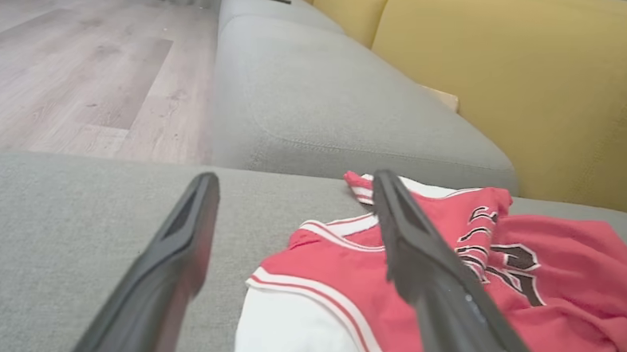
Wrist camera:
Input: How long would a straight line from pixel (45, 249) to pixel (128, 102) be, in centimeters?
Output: 121.8
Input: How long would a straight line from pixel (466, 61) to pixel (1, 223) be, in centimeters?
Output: 105.7
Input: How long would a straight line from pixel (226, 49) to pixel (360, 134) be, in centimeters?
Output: 65.7
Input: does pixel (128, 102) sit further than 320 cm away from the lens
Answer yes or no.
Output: no
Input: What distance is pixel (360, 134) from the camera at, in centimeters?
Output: 67.6
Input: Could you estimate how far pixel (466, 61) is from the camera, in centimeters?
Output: 104.4
